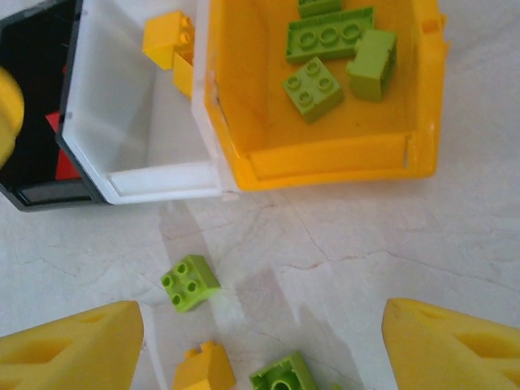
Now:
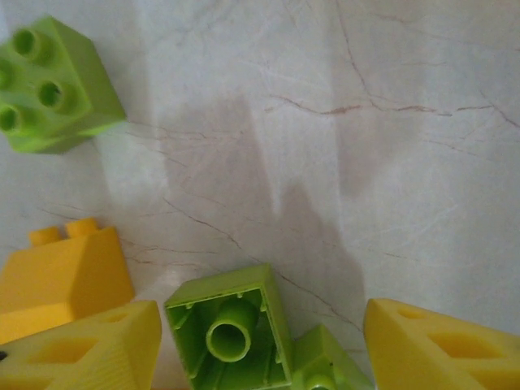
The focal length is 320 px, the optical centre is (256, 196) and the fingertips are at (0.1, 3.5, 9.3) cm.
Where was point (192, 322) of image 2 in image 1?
[264, 385]
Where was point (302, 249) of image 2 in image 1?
[314, 339]
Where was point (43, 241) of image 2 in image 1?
[191, 355]
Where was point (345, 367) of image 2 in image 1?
out of view
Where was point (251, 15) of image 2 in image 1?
[267, 232]
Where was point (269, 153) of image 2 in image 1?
[287, 292]
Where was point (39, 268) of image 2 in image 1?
[192, 368]
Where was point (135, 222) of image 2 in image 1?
[231, 340]
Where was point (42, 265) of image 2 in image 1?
[193, 366]
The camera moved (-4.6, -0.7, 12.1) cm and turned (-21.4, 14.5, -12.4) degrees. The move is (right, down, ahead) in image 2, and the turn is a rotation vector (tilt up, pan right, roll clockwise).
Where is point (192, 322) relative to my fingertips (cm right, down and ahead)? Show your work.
Match in image 1: (264, 385)
Lens distortion: small
With the camera's turn undone = (264, 385) rotated by (21.4, -14.5, 12.4) degrees = (160, 241)
Shift in y = 241 - 322 = -81 px
Pixels from centre = 241 - 196 = 45 px
Depth = (focal length * move down - pixels from centre * move ahead) / shift = (320 * (-0.7) - 45 * 12.1) / (-81) = (-224 - 544.5) / (-81) = -768.5 / (-81) = 9.5 cm
Right of the camera = (x - centre x) * depth / focal length = (192 - 256) * 9.5 / 320 = -1.9 cm
Down from the camera = (y - centre y) * depth / focal length = (322 - 196) * 9.5 / 320 = 3.7 cm
From the fingertips = (right, down, depth) - fingertips = (-1.9, 3.7, 9.5) - (0.1, 3.5, 9.3) = (-2.0, 0.2, 0.2) cm
Is that point where the fingertips would close? maybe
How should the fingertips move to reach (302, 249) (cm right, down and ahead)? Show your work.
Match in image 1: (314, 339)
Lens distortion: small
With the camera's turn undone = (314, 339) rotated by (21.4, -14.5, 12.4) degrees = (214, 211)
Shift in x = 214 - 302 = -88 px
Pixels from centre = 214 - 256 = -42 px
Depth = (focal length * move right - pixels from centre * move ahead) / shift = (320 * (-4.6) - (-42) * 12.1) / (-88) = (-1472 - (-508.2)) / (-88) = -963.8 / (-88) = 11.0 cm
Right of the camera = (x - centre x) * depth / focal length = (302 - 256) * 11.0 / 320 = 1.6 cm
Down from the camera = (y - centre y) * depth / focal length = (249 - 196) * 11.0 / 320 = 1.8 cm
From the fingertips = (right, down, depth) - fingertips = (1.6, 1.8, 11.0) - (0.1, 3.5, 9.3) = (1.5, -1.7, 1.7) cm
Is that point where the fingertips would close? no
